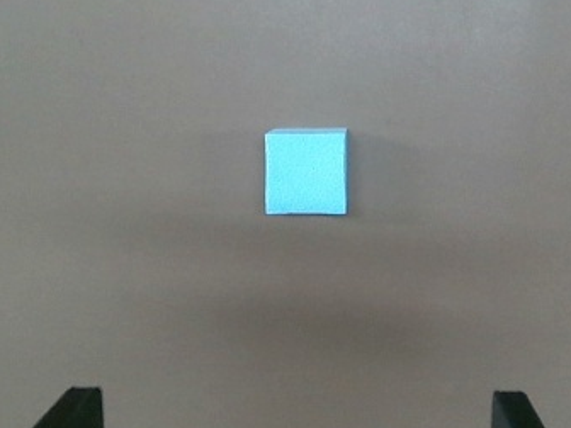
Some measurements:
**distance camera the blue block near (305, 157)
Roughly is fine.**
49 cm

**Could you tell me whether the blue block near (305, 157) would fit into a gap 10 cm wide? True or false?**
true

